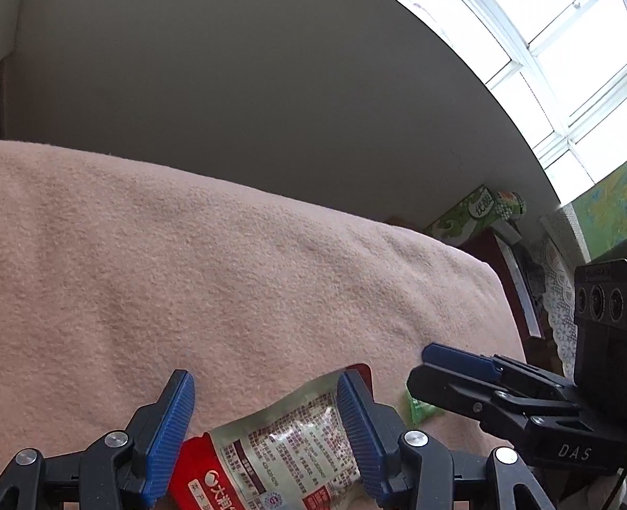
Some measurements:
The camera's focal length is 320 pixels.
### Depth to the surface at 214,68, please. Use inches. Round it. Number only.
18

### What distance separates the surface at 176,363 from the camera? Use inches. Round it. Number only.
4

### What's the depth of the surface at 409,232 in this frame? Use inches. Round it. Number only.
11

